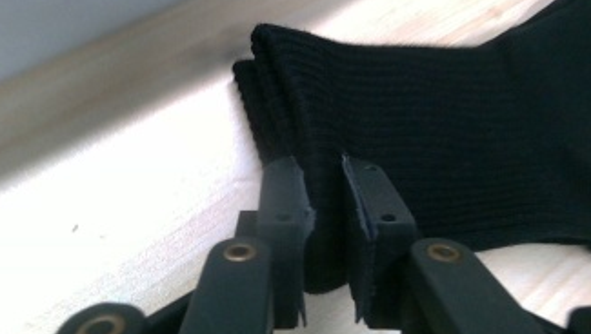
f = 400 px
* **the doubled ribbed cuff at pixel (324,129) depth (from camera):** 101 mm
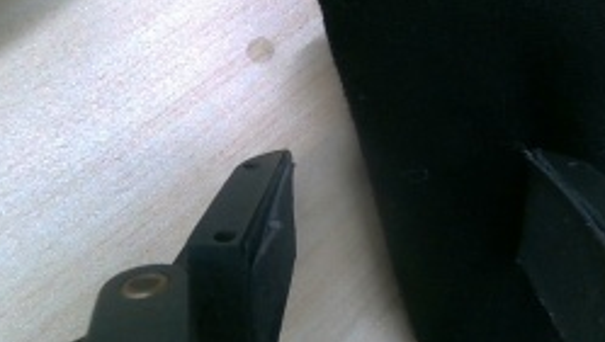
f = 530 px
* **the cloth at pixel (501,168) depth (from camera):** 90 mm
